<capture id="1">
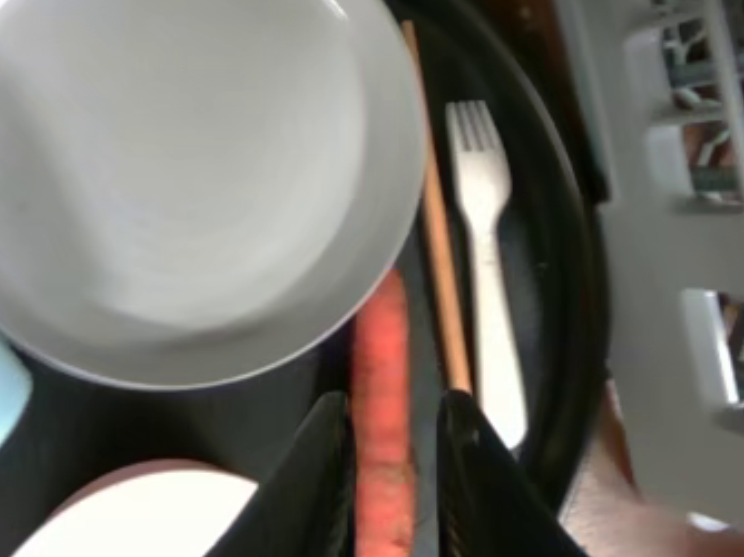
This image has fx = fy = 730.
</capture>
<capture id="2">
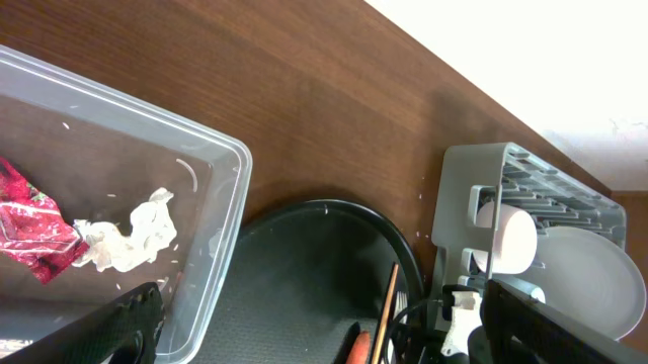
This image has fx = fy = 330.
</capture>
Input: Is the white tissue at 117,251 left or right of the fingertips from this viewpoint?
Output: left
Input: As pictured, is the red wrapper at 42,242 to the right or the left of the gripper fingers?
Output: left
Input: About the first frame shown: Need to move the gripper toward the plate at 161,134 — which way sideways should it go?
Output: left
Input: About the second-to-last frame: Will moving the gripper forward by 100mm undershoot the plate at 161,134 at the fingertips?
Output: yes
